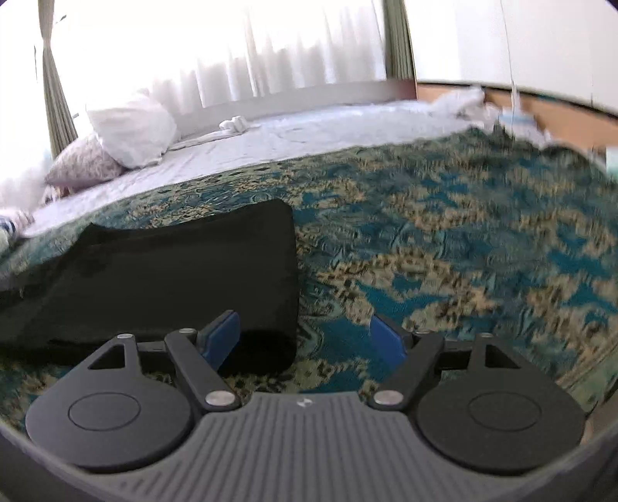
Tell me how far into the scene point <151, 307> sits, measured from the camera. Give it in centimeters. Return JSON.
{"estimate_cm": 20.2}

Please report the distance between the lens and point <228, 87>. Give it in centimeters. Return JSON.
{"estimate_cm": 145.3}

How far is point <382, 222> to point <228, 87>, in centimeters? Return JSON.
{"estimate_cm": 153.0}

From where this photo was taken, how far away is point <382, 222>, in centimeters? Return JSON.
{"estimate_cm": 32.1}

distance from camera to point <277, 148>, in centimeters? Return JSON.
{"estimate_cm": 75.7}

